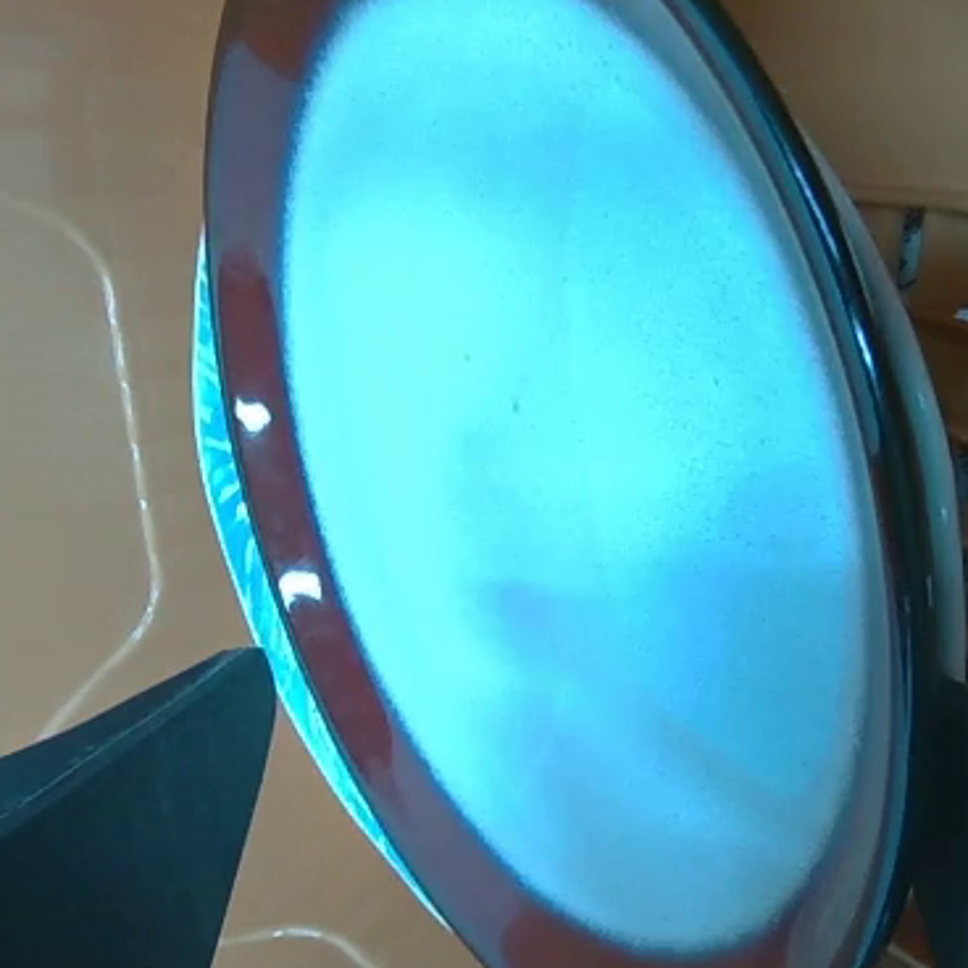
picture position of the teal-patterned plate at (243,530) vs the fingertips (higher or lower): higher
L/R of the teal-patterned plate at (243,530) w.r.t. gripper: left
